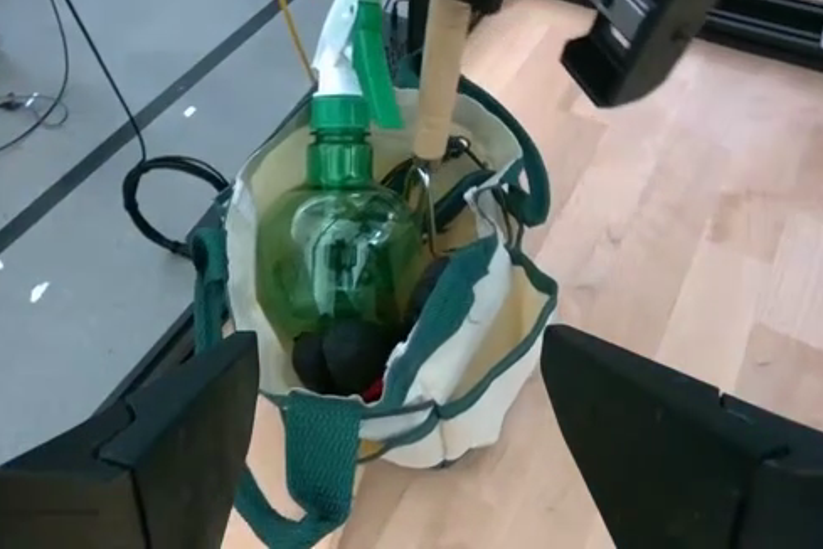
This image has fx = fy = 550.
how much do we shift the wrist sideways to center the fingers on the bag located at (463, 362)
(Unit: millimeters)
Right 36 mm
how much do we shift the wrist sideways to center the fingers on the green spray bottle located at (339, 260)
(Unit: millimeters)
Left 13 mm
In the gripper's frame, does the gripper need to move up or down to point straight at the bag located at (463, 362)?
Down
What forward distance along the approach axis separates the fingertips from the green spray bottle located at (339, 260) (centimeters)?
About 10.1 cm
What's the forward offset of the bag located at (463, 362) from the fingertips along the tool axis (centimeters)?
About 9.3 cm
